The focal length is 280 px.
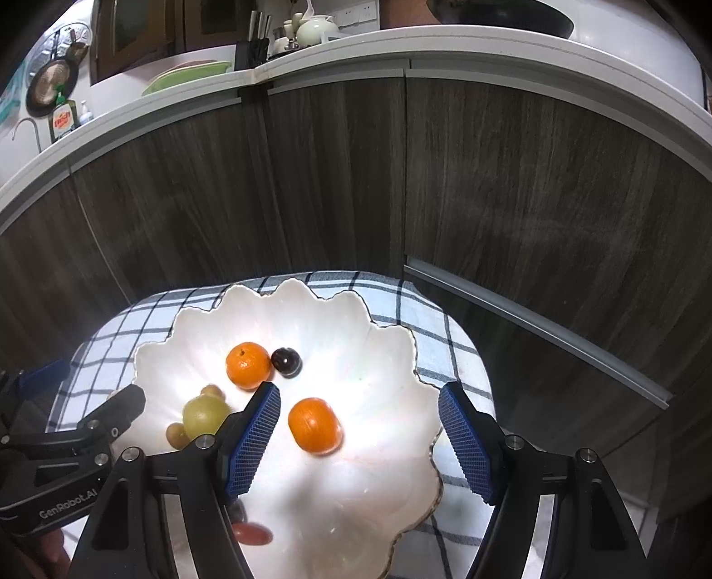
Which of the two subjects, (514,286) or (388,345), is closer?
(388,345)

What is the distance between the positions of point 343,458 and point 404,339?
0.11 metres

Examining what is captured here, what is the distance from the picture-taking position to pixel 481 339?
0.47m

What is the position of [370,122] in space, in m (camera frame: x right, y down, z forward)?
(0.023, -0.267, 0.387)

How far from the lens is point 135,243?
43.7 cm

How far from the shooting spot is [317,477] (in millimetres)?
180

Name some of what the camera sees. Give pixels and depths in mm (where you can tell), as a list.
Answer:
- white scalloped bowl (383,355): 223 mm
- orange (315,424): 180 mm
- white counter (333,55)

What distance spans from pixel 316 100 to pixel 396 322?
16.48 inches

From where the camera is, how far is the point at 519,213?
0.31 meters

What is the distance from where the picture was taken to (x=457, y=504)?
0.15 m

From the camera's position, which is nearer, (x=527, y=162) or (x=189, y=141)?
(x=527, y=162)

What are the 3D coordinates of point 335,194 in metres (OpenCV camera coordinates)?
(-0.042, -0.189, 0.534)

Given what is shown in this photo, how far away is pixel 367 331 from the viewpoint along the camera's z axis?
235 millimetres

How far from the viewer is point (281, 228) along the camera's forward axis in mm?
738

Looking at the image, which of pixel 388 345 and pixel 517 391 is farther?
pixel 517 391

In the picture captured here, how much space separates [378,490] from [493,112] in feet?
1.33

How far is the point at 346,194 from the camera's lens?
20.17 inches

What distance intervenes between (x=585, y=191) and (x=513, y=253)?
0.474ft
